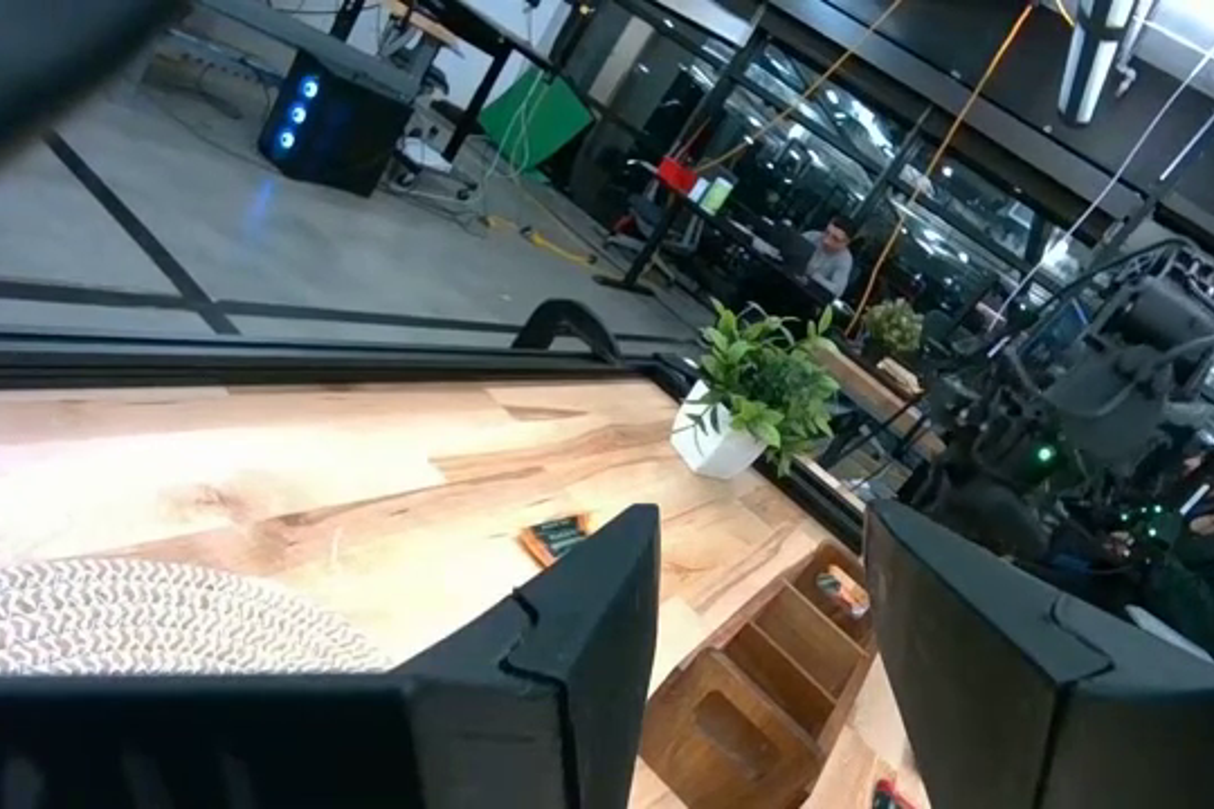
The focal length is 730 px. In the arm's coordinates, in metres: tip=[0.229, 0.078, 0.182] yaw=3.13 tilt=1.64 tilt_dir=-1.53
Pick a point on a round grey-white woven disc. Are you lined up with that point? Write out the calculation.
Round grey-white woven disc: at (79, 616)
Going straight down, the gripper lands: below the image
Offset right in the image ~ -0.126 m
Offset up in the image ~ 0.105 m
Image right, in the arm's axes = (cos(yaw), sin(yaw)) = (cos(3.13), sin(3.13)) = (-1.000, 0.012)
Image up, in the arm's axes = (-sin(yaw), cos(yaw)) = (-0.012, -1.000)
Move = offset right * image right + offset up * image up = -0.126 * (-1.000, 0.012) + 0.105 * (-0.012, -1.000) = (0.125, -0.107) m
Target = tip + move = (0.229, 0.078) + (0.125, -0.107) = (0.354, -0.029) m
Length of the move = sqrt(0.125**2 + (-0.107)**2) = 0.165 m
Lined up (within 0.02 m)? 0.165 >= 0.02, so no
